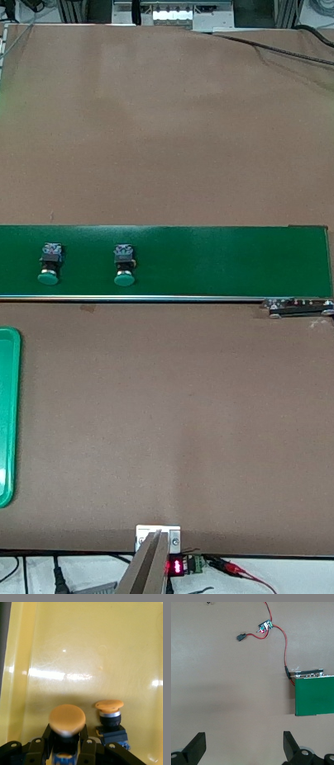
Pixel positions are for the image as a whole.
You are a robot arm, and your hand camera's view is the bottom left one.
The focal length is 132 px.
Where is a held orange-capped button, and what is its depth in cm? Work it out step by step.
Pixel: (67, 719)
Edges: (55, 731), (79, 707)
Size in the image = √((79 − 55)² + (731 − 707)²) = 34 px
Physical size ≈ 3.8 cm
Distance from the camera = focal length × physical size / size in the image = 132 × 3.8 / 34 = 14.8 cm
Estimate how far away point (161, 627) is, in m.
0.21
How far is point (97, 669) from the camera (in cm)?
20.4
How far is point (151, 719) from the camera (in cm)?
20.9
